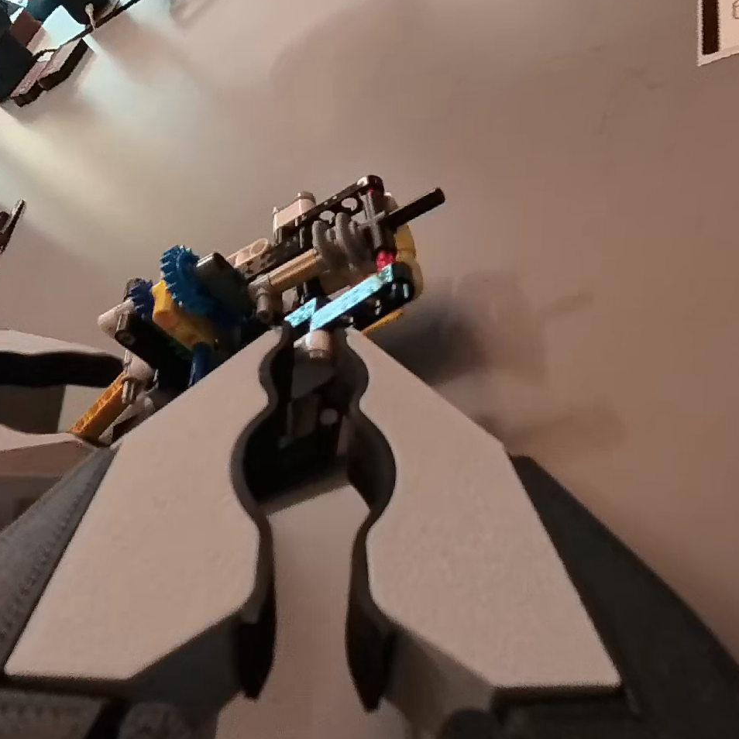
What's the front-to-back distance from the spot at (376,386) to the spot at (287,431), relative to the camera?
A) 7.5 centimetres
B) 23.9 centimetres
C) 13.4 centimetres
A
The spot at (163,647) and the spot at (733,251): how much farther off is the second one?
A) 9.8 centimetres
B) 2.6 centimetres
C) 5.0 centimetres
A
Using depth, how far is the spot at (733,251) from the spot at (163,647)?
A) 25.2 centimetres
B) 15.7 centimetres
B
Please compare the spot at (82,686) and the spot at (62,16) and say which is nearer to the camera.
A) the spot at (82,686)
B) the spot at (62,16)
A
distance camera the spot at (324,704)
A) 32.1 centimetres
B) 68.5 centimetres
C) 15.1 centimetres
C
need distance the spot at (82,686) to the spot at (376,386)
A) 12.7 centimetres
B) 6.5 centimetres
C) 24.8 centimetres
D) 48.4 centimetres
B
